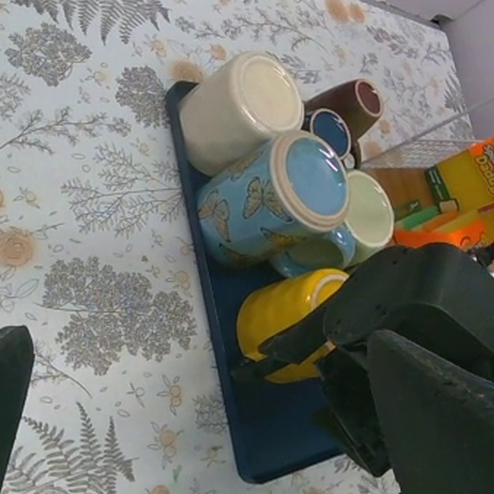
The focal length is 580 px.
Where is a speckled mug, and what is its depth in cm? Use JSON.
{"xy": [281, 196], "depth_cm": 41.9}
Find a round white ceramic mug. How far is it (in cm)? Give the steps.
Location: (249, 101)
Edge pixels: (185, 138), (292, 78)
Apparent size = sqrt((292 - 185)^2 + (138 - 78)^2) = 123 px
True size ≈ 10.6 cm
Depth = focal length * true size / apparent size = 580 * 10.6 / 123 = 50.0 cm
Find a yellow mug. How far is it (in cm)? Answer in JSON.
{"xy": [278, 306], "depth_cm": 46.6}
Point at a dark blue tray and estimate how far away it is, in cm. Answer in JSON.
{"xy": [278, 440], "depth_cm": 49.5}
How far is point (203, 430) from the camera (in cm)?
45.9
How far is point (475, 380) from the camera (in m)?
0.105
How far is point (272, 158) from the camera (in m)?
0.424
